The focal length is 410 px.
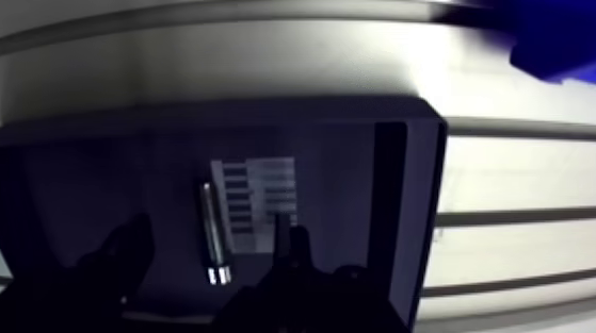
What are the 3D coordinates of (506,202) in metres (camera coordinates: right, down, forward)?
(0.108, 0.018, 0.192)

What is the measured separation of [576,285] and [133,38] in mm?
299

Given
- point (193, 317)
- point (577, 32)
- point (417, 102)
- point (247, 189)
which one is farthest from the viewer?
point (193, 317)

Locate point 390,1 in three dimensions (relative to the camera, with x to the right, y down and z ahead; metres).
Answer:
(0.039, -0.069, 0.157)

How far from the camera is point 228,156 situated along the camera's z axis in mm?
173

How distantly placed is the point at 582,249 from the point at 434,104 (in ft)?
0.487

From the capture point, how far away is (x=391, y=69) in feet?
0.536

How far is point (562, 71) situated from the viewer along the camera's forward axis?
111mm

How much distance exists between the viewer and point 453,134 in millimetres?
178

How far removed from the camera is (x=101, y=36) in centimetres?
15.4

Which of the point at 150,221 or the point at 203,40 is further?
the point at 150,221

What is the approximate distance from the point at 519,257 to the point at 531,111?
0.090 meters

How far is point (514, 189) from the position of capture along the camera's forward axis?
0.619 feet

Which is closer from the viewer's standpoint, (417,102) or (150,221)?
(417,102)

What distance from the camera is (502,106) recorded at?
0.556ft

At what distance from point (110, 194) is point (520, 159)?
0.660ft

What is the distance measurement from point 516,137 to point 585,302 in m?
0.158

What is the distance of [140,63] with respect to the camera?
0.160 m

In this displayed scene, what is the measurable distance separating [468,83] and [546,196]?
0.270 ft

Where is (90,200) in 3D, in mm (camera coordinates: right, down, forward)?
(-102, 16, 183)

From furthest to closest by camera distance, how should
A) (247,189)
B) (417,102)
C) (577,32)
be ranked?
(247,189) → (417,102) → (577,32)

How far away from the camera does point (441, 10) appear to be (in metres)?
0.159

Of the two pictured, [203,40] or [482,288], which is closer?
[203,40]
